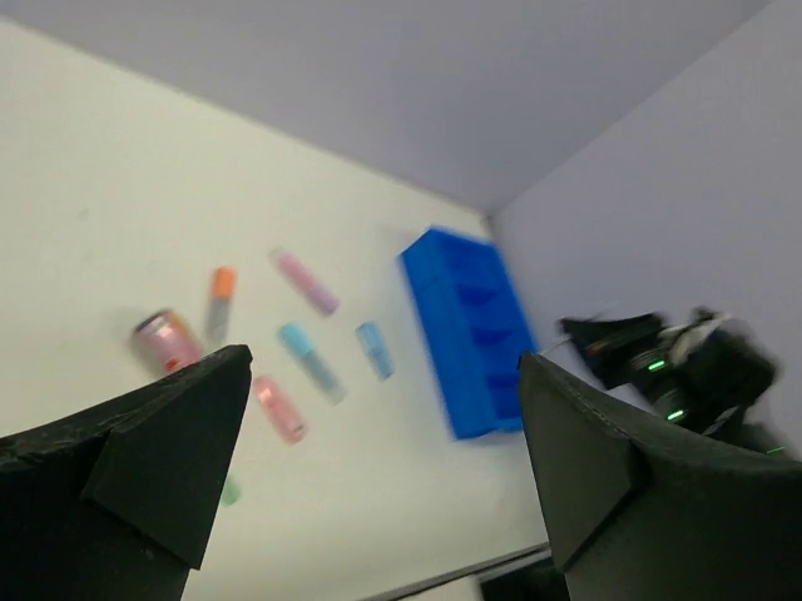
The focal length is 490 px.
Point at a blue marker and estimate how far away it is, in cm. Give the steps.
Pixel: (369, 334)
Endpoints: (364, 323), (388, 375)
Apparent span = sqrt((388 - 364)**2 + (375 - 323)**2) = 57 px
Physical span ~ 8.3 cm
Depth = focal length * physical span / apparent span = 490 * 8.3 / 57 = 71.4 cm
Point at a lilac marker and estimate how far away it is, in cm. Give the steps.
Pixel: (307, 284)
Endpoints: (274, 250), (334, 310)
Apparent span = sqrt((334 - 274)**2 + (310 - 250)**2) = 85 px
Physical span ~ 11.8 cm
Depth = focal length * physical span / apparent span = 490 * 11.8 / 85 = 68.0 cm
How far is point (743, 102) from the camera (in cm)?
81.7
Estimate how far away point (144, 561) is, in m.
0.091
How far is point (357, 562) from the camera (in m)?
0.540
